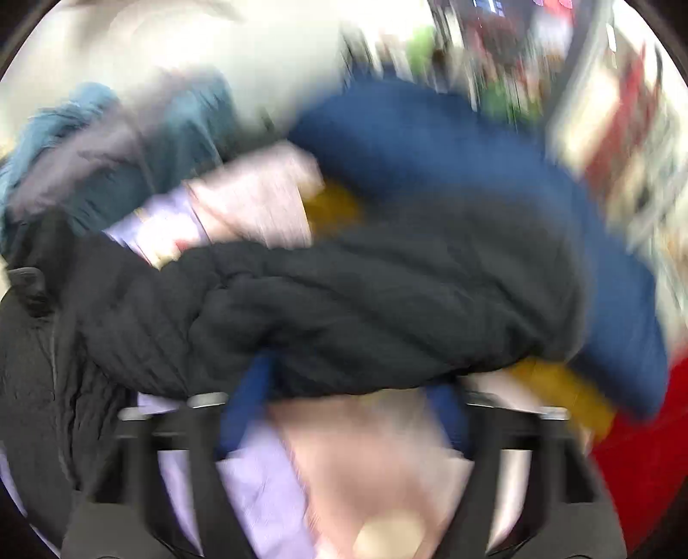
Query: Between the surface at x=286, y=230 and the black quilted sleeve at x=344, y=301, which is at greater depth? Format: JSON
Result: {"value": "surface at x=286, y=230"}
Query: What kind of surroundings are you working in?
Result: You are in a cluttered space with clothes and fabrics heaped together.
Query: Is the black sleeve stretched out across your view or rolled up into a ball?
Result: The black sleeve is stretched out across the view.
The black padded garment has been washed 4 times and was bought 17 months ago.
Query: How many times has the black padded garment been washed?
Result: The black padded garment has been washed 4 times.
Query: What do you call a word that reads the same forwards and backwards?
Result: A palindrome
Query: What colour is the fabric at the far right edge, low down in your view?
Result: Red
